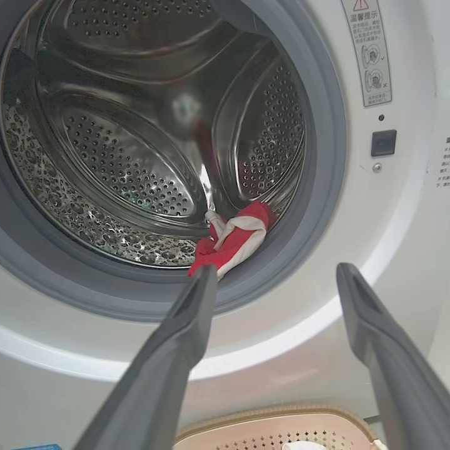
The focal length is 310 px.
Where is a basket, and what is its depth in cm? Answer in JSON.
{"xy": [260, 429], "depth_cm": 38.5}
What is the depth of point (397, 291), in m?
0.328
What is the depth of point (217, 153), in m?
0.532
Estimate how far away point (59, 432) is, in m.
0.355
